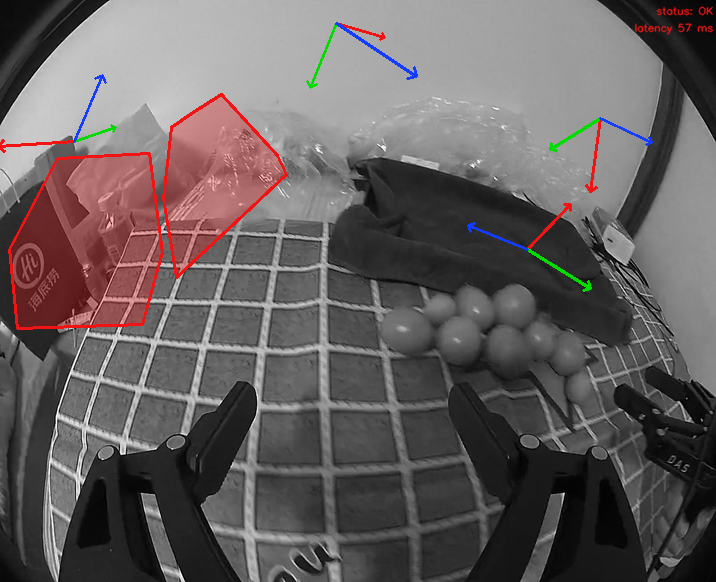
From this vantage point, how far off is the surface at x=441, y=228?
It's roughly 28.8 centimeters from the lens.
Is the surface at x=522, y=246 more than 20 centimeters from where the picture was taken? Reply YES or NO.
YES
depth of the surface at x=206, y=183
Roughly 24.5 centimeters.
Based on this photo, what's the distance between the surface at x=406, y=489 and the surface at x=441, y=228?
I'd say 25.9 centimeters.
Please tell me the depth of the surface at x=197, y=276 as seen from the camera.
That's 20.3 centimeters.
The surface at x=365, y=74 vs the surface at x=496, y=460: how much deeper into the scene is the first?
That's about 26.7 centimeters.
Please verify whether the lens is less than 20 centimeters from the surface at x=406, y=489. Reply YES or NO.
YES
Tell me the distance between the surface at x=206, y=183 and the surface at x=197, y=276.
About 12.0 centimeters.
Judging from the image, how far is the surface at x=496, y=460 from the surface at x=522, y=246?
approx 31.5 centimeters
